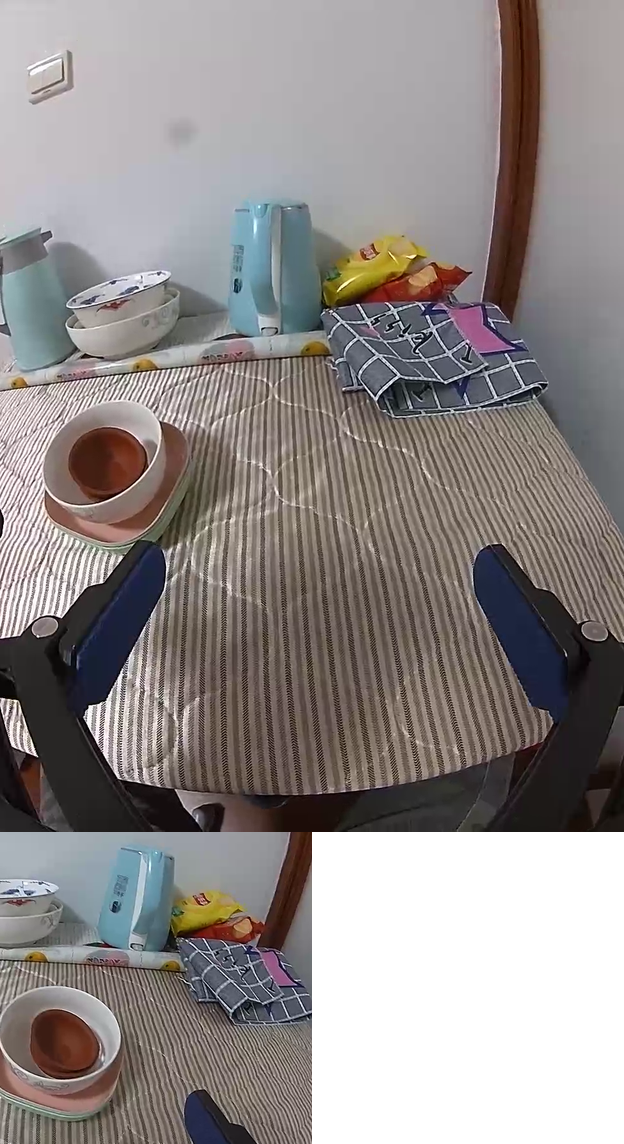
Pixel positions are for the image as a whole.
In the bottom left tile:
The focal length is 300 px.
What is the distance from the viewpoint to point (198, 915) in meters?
0.66

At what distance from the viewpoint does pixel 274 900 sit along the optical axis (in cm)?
80.7

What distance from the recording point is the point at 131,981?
0.53 meters

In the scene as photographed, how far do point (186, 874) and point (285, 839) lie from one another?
0.33m

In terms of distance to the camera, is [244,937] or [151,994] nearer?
[151,994]

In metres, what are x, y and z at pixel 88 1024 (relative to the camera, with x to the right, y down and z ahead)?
(-0.073, 0.041, 0.325)

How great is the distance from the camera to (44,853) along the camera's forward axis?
57.8 cm

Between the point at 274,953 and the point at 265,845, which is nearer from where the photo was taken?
the point at 274,953

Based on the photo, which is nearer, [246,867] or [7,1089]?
[7,1089]

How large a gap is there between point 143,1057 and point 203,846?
0.54 metres

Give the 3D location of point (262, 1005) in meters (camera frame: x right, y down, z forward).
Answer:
(0.208, 0.030, 0.558)

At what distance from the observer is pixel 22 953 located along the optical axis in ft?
1.59

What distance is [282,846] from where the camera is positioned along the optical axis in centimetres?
72.9

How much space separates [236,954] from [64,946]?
33.3cm

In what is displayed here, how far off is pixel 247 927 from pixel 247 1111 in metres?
0.39

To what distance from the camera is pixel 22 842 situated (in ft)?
1.80

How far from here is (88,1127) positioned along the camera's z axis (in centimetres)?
28.4
